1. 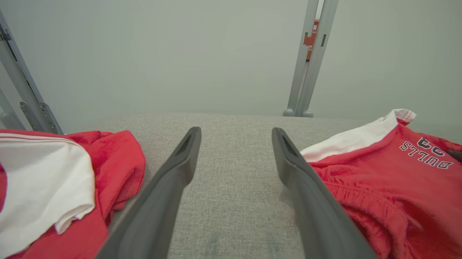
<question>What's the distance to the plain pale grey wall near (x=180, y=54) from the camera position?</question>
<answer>Measured from the camera, the plain pale grey wall near (x=180, y=54) is 573 mm away.</answer>
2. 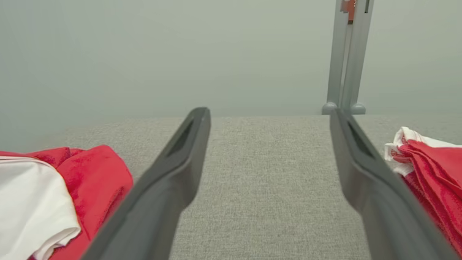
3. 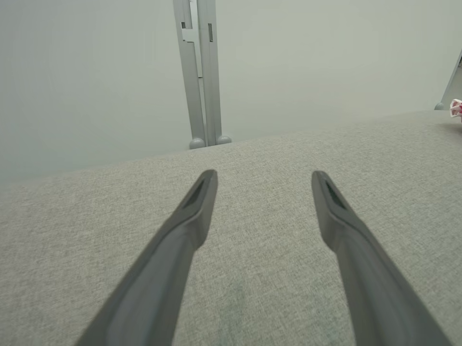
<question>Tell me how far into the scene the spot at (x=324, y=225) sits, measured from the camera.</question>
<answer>The estimated depth of the spot at (x=324, y=225) from the camera is 85 mm.</answer>
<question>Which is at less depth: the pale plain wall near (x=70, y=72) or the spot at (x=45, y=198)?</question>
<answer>Of the pale plain wall near (x=70, y=72) and the spot at (x=45, y=198), the one in front from the camera's view is the spot at (x=45, y=198).</answer>
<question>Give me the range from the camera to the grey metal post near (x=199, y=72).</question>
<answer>The grey metal post near (x=199, y=72) is at a depth of 535 mm.</answer>
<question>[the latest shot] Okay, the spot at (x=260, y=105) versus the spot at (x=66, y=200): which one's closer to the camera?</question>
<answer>Weighing the spot at (x=260, y=105) against the spot at (x=66, y=200) for camera distance, the nearer is the spot at (x=66, y=200).</answer>
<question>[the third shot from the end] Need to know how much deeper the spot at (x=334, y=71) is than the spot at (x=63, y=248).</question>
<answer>How much farther the spot at (x=334, y=71) is than the spot at (x=63, y=248) from the camera: 447 mm.</answer>
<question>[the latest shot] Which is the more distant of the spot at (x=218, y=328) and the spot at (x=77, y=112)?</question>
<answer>When the spot at (x=218, y=328) and the spot at (x=77, y=112) are compared by camera distance, the farther is the spot at (x=77, y=112).</answer>
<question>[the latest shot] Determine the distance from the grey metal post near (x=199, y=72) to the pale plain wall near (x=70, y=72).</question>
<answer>The straight-line distance between the grey metal post near (x=199, y=72) and the pale plain wall near (x=70, y=72) is 249 mm.</answer>
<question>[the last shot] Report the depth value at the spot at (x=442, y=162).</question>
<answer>The depth of the spot at (x=442, y=162) is 251 mm.</answer>
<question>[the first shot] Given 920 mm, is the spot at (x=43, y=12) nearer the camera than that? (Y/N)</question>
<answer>Y</answer>
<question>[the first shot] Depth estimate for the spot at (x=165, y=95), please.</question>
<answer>In camera coordinates, the spot at (x=165, y=95) has a depth of 652 mm.</answer>
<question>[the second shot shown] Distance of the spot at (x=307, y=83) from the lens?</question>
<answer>The spot at (x=307, y=83) sits 713 mm from the camera.</answer>
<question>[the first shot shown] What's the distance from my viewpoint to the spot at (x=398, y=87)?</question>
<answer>Measured from the camera, the spot at (x=398, y=87) is 586 mm away.</answer>
